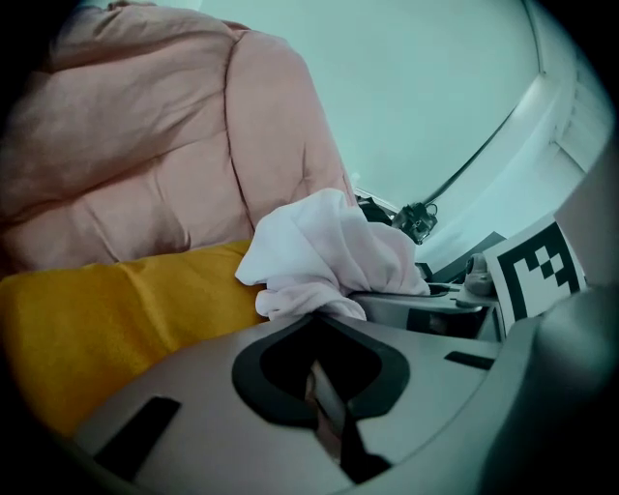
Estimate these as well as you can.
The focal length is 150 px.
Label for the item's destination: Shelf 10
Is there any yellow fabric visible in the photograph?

Yes, yellow fabric is visible in the photograph.

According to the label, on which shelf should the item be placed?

The item should be placed on shelf 10.

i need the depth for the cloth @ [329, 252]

12.2 cm.

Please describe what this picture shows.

The picture shows a wrist or gripper camera's view of a pink padded seat, a mustard-yellow fabric item, a crumpled pale cloth and a panel with a black-and-white marker, with parts of the gripper in the foreground.

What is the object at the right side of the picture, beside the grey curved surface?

It is a white panel bearing a black-and-white square marker pattern.

